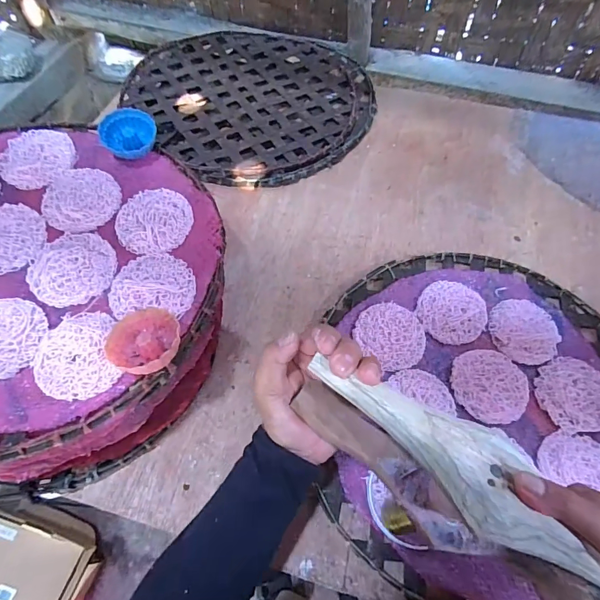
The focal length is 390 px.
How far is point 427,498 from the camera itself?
0.287 m

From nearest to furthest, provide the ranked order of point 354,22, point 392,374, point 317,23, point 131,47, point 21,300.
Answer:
point 21,300, point 392,374, point 354,22, point 317,23, point 131,47

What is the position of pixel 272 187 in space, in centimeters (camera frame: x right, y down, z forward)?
(-4.0, -16.3, 57.1)

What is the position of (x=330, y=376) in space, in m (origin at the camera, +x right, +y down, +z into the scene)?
(0.021, 0.053, 0.273)

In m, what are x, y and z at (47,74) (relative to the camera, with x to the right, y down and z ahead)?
(-0.516, -0.459, 0.802)

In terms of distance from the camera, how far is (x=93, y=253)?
39.0 centimetres

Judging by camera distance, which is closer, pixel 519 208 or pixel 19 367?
pixel 19 367

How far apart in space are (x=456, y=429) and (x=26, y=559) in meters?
1.104

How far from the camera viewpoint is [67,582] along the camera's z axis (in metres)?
0.920

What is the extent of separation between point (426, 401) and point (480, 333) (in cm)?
11.1

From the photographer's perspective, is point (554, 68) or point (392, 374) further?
point (554, 68)

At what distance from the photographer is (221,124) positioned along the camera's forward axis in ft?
2.019

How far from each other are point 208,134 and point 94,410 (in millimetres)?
447

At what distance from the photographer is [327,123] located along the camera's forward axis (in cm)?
62.3

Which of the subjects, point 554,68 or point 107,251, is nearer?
point 107,251

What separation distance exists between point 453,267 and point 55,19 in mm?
924

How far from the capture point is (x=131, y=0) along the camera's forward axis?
0.806 metres

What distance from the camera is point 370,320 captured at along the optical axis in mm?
460

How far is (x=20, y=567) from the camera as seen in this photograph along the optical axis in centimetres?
90.6

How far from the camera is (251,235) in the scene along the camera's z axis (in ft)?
1.763

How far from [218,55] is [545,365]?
0.705 metres

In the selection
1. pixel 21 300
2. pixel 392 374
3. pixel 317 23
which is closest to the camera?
pixel 21 300

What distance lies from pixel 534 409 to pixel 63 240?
0.524 metres
